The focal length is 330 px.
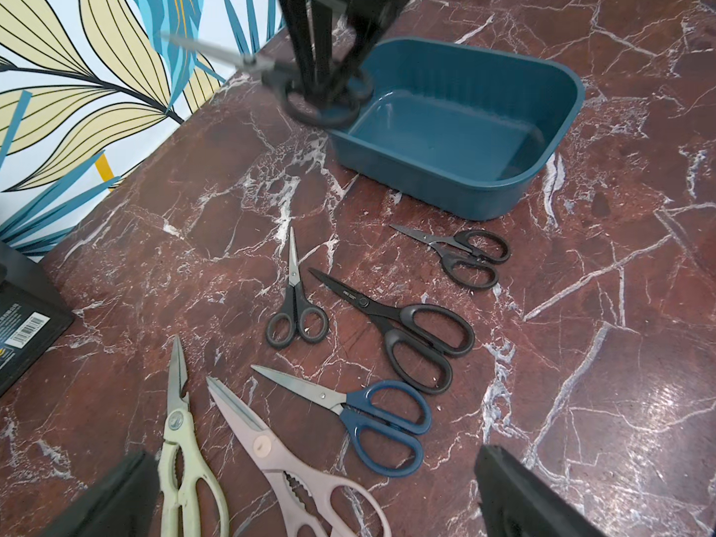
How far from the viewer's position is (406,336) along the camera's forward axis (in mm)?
306

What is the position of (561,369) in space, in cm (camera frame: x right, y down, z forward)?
(15.7, 7.5, 28.6)

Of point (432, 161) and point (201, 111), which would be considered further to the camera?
point (201, 111)

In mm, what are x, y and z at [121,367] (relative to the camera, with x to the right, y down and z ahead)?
(-263, 103, 339)

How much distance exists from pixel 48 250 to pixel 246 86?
1.326 feet

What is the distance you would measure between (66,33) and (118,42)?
0.063m

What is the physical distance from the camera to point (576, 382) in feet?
0.920

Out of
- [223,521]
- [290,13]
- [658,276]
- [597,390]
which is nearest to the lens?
[290,13]

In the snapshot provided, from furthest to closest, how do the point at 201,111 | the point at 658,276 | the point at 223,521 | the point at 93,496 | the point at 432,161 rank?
1. the point at 201,111
2. the point at 432,161
3. the point at 658,276
4. the point at 223,521
5. the point at 93,496

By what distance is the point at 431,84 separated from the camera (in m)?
0.438

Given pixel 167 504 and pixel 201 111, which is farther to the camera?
pixel 201 111

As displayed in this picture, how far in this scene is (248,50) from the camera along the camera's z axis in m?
0.621

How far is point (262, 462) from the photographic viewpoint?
27.2 centimetres

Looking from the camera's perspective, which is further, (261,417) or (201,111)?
(201,111)

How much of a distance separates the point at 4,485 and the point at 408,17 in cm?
78.1

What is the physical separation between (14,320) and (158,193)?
22.7cm

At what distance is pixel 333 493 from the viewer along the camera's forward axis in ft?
0.861

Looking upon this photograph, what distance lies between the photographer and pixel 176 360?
0.326m

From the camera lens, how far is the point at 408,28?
1.789ft

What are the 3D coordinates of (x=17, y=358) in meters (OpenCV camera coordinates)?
(-0.392, 0.097, 0.335)

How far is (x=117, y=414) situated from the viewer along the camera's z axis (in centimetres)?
31.5

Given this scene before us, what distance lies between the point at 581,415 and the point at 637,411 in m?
0.036

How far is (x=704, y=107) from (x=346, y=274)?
39.2 cm
